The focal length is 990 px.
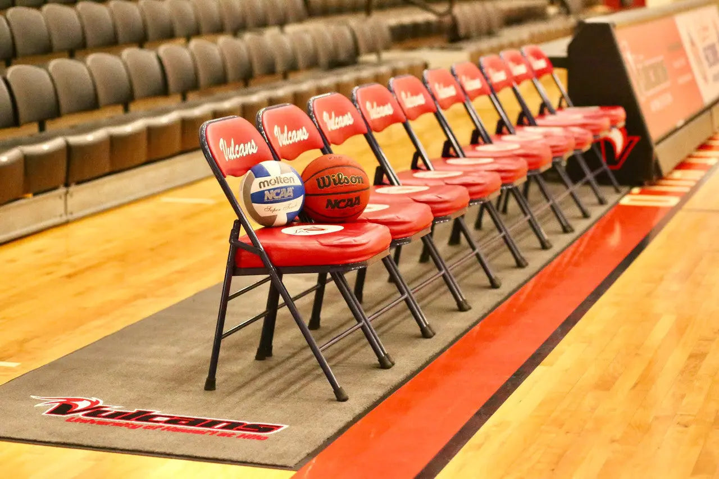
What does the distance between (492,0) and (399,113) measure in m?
10.7

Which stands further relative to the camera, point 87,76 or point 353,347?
point 87,76

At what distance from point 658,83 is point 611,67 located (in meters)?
0.59

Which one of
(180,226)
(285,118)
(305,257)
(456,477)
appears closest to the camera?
(456,477)

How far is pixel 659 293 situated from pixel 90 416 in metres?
2.46

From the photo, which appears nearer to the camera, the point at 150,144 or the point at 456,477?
the point at 456,477

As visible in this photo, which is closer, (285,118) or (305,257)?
(305,257)

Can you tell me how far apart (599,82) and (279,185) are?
3.79 m

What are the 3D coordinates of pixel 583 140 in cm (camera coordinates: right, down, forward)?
(127, -56, 561)

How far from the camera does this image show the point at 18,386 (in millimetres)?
3391

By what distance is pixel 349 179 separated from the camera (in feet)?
11.6

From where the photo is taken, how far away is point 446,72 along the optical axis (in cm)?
525

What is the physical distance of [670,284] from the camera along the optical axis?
4.41m

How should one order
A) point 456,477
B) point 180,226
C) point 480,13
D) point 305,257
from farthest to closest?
point 480,13 > point 180,226 > point 305,257 > point 456,477

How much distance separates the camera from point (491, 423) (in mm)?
2998

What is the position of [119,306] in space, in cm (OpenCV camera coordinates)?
(-104, 29, 432)

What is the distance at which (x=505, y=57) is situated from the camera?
606cm

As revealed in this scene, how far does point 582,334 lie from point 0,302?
8.29 feet

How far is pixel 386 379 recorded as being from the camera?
3.35 meters

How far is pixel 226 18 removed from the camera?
8.55m

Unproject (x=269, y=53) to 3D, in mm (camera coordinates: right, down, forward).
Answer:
(-760, -1572, 8352)

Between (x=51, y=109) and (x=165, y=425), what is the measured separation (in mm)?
3621

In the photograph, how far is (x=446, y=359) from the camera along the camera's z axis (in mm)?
3568
